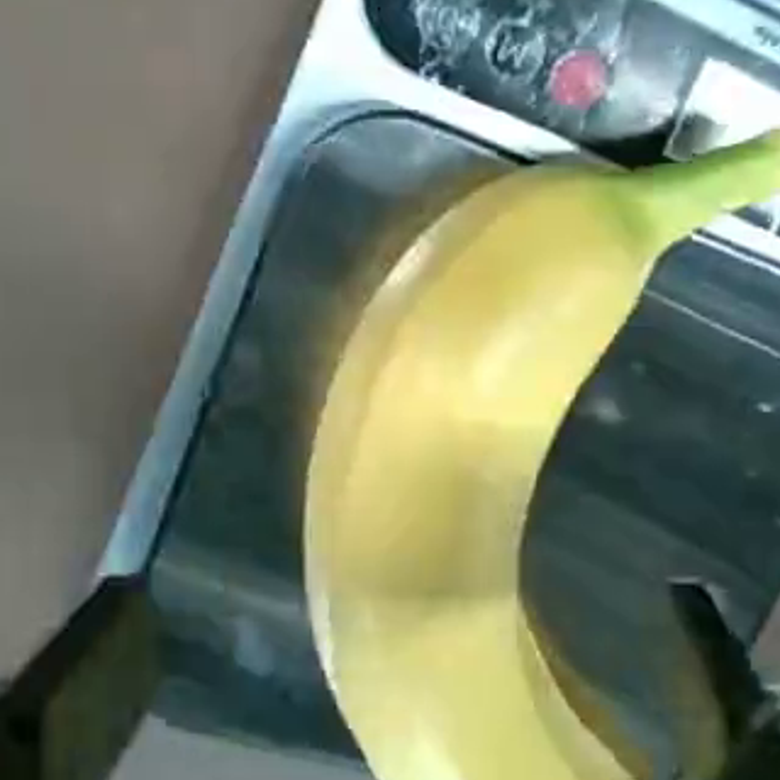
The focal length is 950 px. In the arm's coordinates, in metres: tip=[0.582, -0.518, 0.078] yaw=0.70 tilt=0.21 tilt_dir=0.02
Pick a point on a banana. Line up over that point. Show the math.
Banana: at (461, 503)
Where the gripper would land: (405, 560)
Error right in the picture ~ 0.011 m
Error up in the picture ~ 0.009 m
Picture right, in the arm's axes = (cos(yaw), sin(yaw)) = (cos(0.70), sin(0.70)) = (0.765, 0.644)
Picture up, in the arm's axes = (-sin(yaw), cos(yaw)) = (-0.644, 0.765)
Move = error right * picture right + error up * picture up = 0.011 * (0.765, 0.644) + 0.009 * (-0.644, 0.765) = (0.003, 0.014) m
Target = tip + move = (0.582, -0.518) + (0.003, 0.014) = (0.585, -0.504) m
Distance to move = sqrt(0.003**2 + 0.014**2) = 0.014 m
Lined up already (within 0.02 m)? 0.014 < 0.02, so yes
